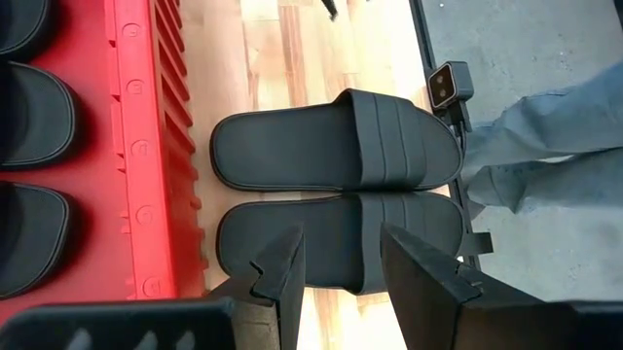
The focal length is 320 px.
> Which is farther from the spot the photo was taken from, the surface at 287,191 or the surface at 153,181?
surface at 287,191
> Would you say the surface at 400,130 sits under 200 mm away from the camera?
no
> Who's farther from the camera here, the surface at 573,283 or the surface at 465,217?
surface at 573,283
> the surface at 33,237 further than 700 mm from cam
no
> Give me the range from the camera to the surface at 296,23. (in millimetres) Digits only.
412
